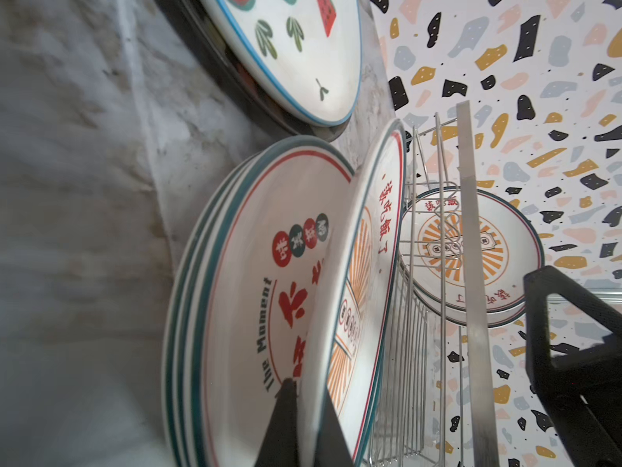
- How much further from the lens than pixel <191, 434> is the top sunburst plate @ <374, 242> (cm)?
- 10.6 centimetres.
- depth from camera for pixel <235, 206>
(Unit: cm)
- 9.6 centimetres.
- How much depth separates pixel <35, 118> from pixel <551, 85> (cm)?
- 38.9 centimetres.
- Depth to pixel <63, 271>, please. (Unit: cm)
- 7.9 centimetres.
- What's the range from the camera to pixel <55, 434> (cm)?
- 7.3 centimetres.
- Find the distance between pixel <0, 254> and the camera. (Unit: cm)
- 6.8 centimetres.
